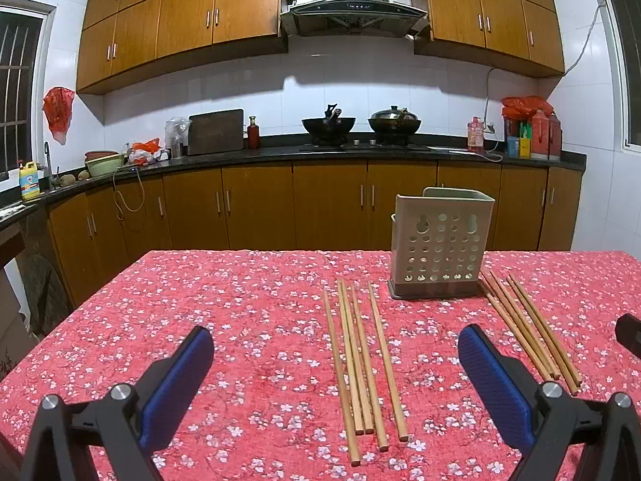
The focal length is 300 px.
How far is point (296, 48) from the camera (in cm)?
167.9
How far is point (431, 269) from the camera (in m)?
0.379
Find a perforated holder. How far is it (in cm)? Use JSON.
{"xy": [441, 229], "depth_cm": 35.7}
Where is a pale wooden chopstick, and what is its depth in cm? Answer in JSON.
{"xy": [358, 314], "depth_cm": 35.2}
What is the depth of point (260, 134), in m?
1.870
